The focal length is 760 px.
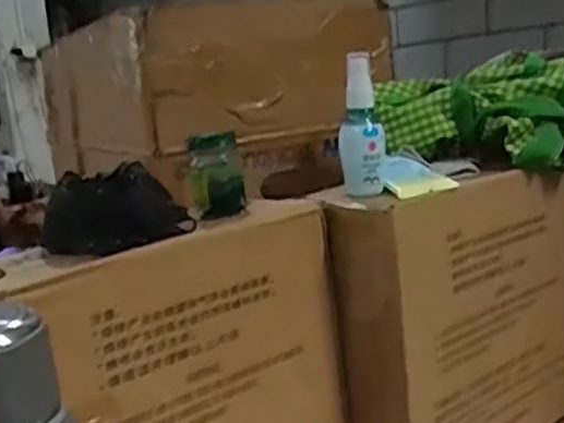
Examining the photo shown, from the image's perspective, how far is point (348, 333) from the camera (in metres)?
0.663

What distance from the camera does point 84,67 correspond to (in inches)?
41.83

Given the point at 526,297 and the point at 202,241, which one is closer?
the point at 202,241

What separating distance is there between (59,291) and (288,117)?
1.467 feet

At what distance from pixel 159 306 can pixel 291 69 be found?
421mm

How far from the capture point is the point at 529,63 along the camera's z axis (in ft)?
2.469

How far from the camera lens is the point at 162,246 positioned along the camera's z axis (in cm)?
54.1

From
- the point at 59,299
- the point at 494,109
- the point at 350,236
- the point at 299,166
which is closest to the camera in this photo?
the point at 59,299

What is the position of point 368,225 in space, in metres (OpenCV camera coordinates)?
(0.070, 0.011, 0.613)

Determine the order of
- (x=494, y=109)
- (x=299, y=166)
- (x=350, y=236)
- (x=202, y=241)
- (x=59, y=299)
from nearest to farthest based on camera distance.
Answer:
(x=59, y=299) < (x=202, y=241) < (x=350, y=236) < (x=494, y=109) < (x=299, y=166)

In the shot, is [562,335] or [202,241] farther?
[562,335]

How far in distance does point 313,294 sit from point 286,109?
299 millimetres

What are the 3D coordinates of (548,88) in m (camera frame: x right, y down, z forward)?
(0.251, -0.116, 0.716)

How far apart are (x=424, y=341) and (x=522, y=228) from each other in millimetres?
161

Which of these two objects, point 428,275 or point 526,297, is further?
point 526,297

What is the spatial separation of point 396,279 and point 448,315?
0.261 ft

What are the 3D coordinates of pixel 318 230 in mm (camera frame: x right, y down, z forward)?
(30, 16, 639)

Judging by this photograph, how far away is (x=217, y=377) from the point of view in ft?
1.903

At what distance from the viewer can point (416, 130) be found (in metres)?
0.748

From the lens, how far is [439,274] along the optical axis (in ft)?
2.106

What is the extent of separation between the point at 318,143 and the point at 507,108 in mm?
240

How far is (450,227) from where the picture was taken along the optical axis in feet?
2.101

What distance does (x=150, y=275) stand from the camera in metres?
0.536
